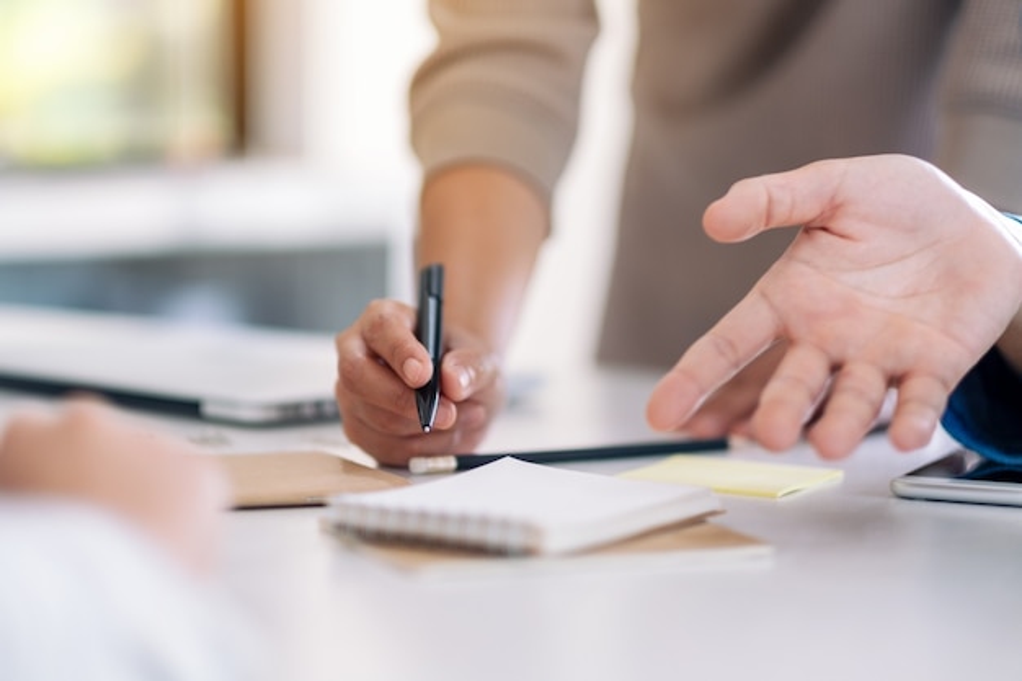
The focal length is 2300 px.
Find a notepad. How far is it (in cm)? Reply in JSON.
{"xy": [598, 559], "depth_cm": 93.2}
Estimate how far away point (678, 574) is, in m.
0.94
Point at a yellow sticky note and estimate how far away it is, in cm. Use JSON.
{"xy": [737, 476], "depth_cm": 115.5}
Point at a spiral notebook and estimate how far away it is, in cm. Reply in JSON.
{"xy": [521, 510], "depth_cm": 93.7}
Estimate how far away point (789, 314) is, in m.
1.08
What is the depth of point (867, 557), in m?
0.98
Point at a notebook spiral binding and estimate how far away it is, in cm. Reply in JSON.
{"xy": [433, 529], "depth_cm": 93.2}
